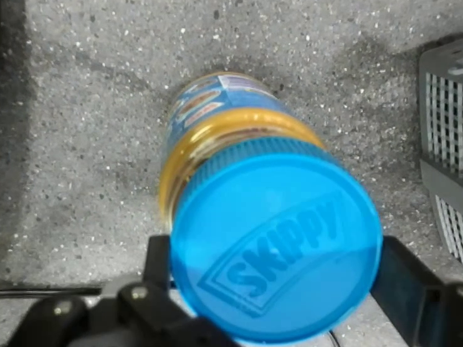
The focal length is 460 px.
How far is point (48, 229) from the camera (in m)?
0.308
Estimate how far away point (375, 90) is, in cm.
27.5
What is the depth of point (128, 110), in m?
0.275
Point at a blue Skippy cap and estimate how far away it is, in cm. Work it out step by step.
Location: (276, 237)
Edges: (197, 170), (346, 315)
Size in the image = sqrt((346 - 197)^2 + (315 - 170)^2) = 208 px
True size: about 7.3 cm
Depth = focal length * true size / size in the image = 460 * 7.3 / 208 = 16.1 cm
